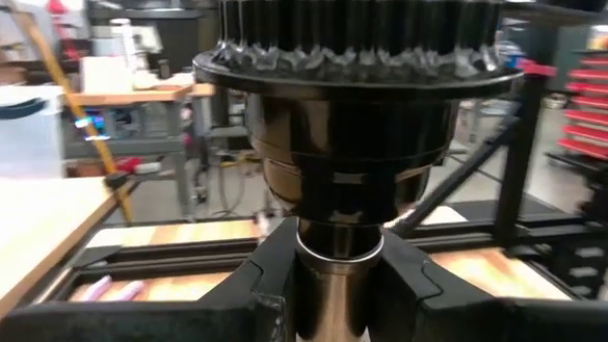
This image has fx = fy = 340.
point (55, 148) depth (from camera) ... 70.8 cm.
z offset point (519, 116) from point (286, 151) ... 41.6 cm.
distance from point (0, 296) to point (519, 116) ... 69.5 cm.
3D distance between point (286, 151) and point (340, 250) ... 2.6 cm.
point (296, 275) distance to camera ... 7.7 cm.
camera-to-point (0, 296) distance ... 37.3 cm.
